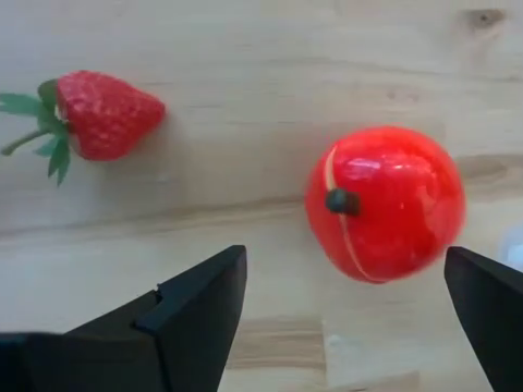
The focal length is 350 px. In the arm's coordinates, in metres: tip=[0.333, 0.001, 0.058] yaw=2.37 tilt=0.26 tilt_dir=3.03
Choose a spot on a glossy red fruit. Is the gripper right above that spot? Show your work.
Glossy red fruit: pixel (384, 196)
Spot straight below the gripper: (337, 248)
Error right in the image ≈ 0.014 m
Error up in the image ≈ 0.019 m
Image right, in the arm's axes = (cos(yaw), sin(yaw)) = (cos(2.37), sin(2.37)) = (-0.717, 0.697)
Image up, in the arm's axes = (-sin(yaw), cos(yaw)) = (-0.697, -0.717)
Move = error right × image right + error up × image up = 0.014 × (-0.717, 0.697) + 0.019 × (-0.697, -0.717) = (-0.023, -0.004) m
Target = tip + move = (0.333, 0.001) + (-0.023, -0.004) = (0.310, -0.003) m
Length of the move = √((-0.023)² + (-0.004)²) = 0.023 m
Lined up (within 0.02 m)? 0.023 ≥ 0.02, so no
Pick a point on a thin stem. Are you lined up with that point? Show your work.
Thin stem: pixel (5, 151)
Spot straight below the gripper: (337, 248)
Error right in the image ≈ -0.125 m
Error up in the image ≈ 0.032 m
Image right, in the arm's axes = (cos(yaw), sin(yaw)) = (cos(2.37), sin(2.37)) = (-0.717, 0.697)
Image up, in the arm's axes = (-sin(yaw), cos(yaw)) = (-0.697, -0.717)
Move = error right × image right + error up × image up = -0.125 × (-0.717, 0.697) + 0.032 × (-0.697, -0.717) = (0.067, -0.110) m
Target = tip + move = (0.333, 0.001) + (0.067, -0.110) = (0.400, -0.109) m
Length of the move = √(0.067² + (-0.110)²) = 0.129 m
Lined up (within 0.02 m)? 0.129 ≥ 0.02, so no
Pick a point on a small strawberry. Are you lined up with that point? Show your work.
Small strawberry: pixel (110, 113)
Spot straight below the gripper: (337, 248)
Error right in the image ≈ -0.075 m
Error up in the image ≈ 0.046 m
Image right, in the arm's axes = (cos(yaw), sin(yaw)) = (cos(2.37), sin(2.37)) = (-0.717, 0.697)
Image up, in the arm's axes = (-sin(yaw), cos(yaw)) = (-0.697, -0.717)
Move = error right × image right + error up × image up = -0.075 × (-0.717, 0.697) + 0.046 × (-0.697, -0.717) = (0.022, -0.085) m
Target = tip + move = (0.333, 0.001) + (0.022, -0.085) = (0.355, -0.084) m
Length of the move = √(0.022² + (-0.085)²) = 0.088 m
Lined up (within 0.02 m)? 0.088 ≥ 0.02, so no
